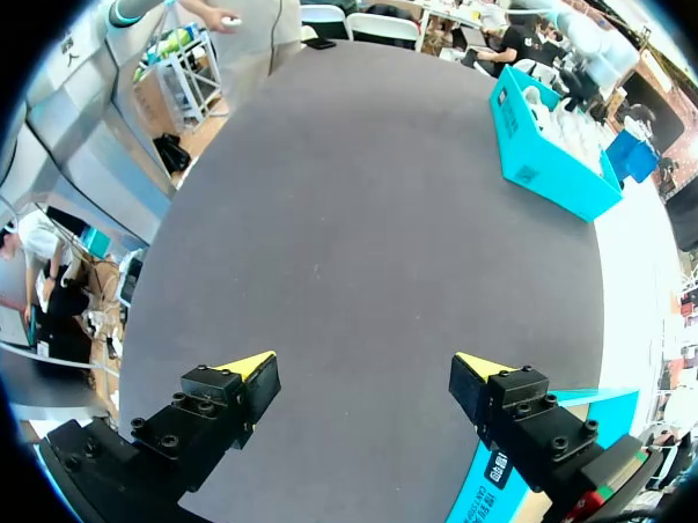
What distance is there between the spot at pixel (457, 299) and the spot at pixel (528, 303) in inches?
Somewhere around 5.7 inches.
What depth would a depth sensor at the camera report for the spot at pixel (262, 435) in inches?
Close to 10.4 inches.
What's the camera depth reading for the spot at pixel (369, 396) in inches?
Maybe 11.4 inches.
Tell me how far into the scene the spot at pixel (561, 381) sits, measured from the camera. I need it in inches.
That's 10.9 inches.
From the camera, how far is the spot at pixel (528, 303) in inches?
It's 12.9 inches away.
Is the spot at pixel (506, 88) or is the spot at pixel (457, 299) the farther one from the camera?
That's the spot at pixel (506, 88).
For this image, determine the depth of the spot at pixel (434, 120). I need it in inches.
The camera is 18.3 inches from the spot at pixel (434, 120).
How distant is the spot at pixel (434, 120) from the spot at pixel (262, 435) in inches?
The distance is about 26.8 inches.
